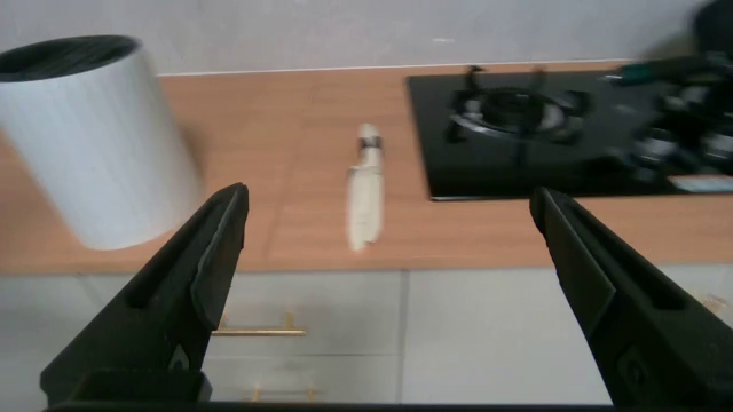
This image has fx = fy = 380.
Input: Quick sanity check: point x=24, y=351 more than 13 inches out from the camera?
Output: Yes
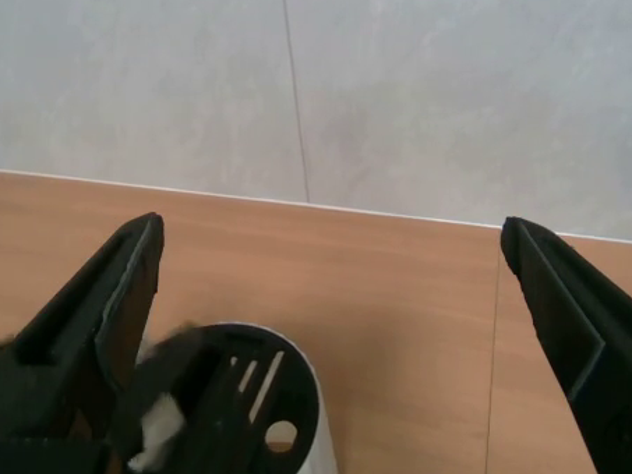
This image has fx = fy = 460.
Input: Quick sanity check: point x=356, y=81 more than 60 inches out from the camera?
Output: No
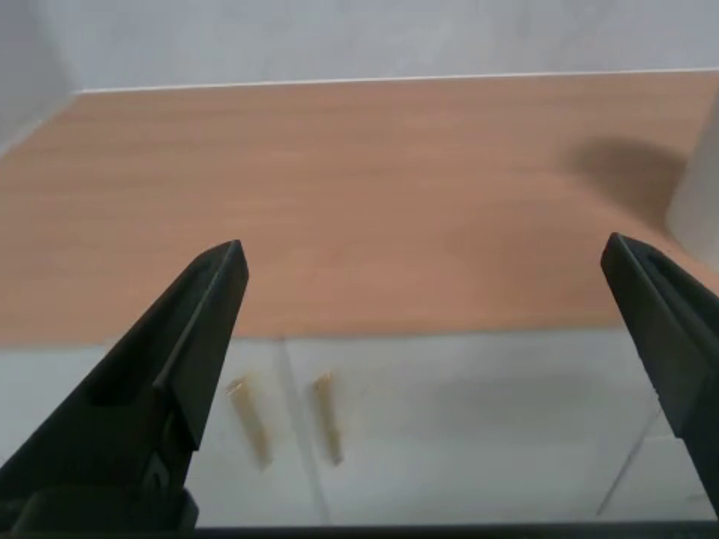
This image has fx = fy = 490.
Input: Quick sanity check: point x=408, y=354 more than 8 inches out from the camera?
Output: Yes
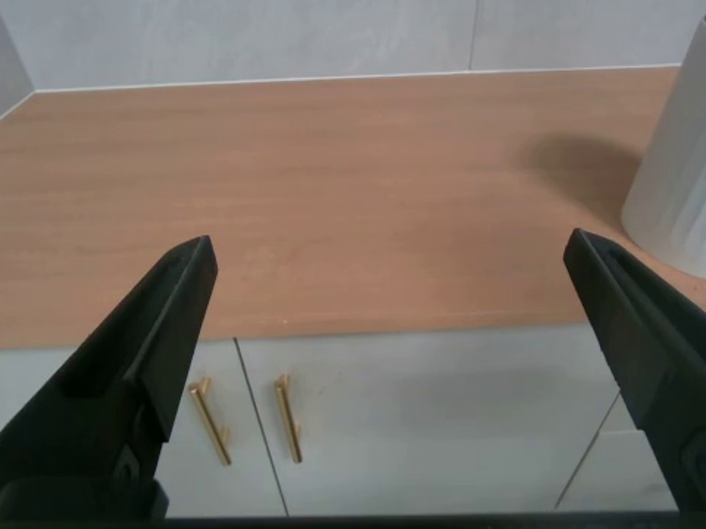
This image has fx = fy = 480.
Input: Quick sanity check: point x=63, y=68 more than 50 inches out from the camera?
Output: No
